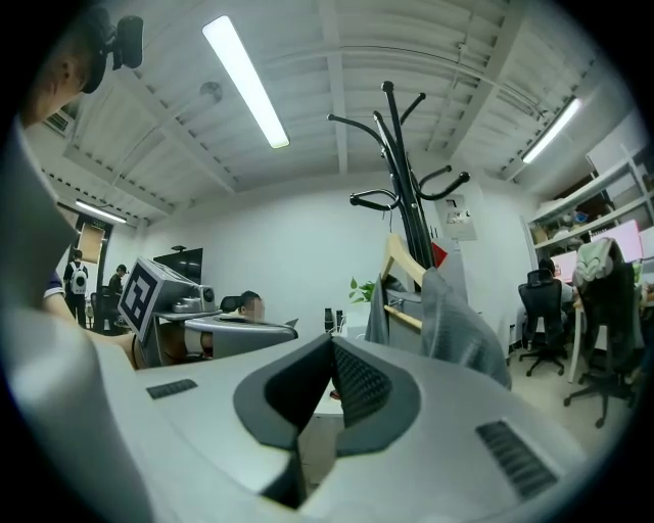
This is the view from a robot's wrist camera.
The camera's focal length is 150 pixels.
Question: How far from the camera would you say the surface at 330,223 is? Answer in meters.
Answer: The surface at 330,223 sits about 1.775 m away.

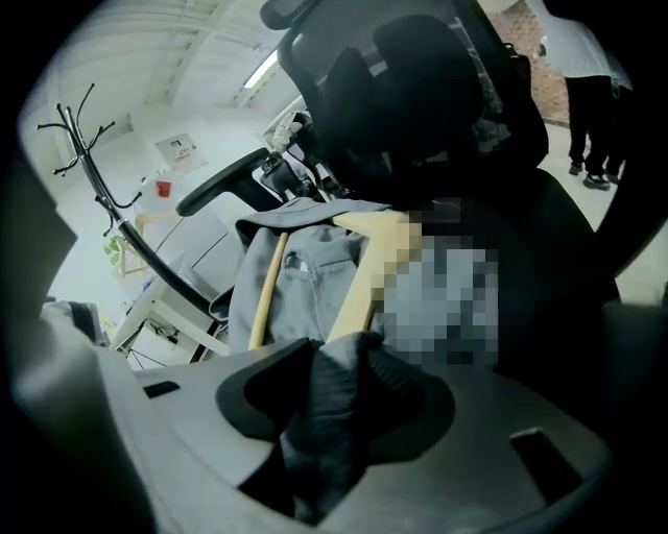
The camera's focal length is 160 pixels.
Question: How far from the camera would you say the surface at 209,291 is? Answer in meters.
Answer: The surface at 209,291 sits about 1.179 m away.

